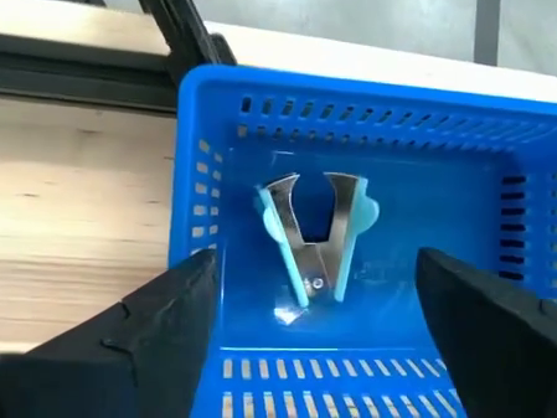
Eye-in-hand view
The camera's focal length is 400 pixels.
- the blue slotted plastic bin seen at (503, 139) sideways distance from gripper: right: 0.077 m
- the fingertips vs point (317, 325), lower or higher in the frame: higher
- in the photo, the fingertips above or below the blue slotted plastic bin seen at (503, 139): below
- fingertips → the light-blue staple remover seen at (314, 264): 0.058 m
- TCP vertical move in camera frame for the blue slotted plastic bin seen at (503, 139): up
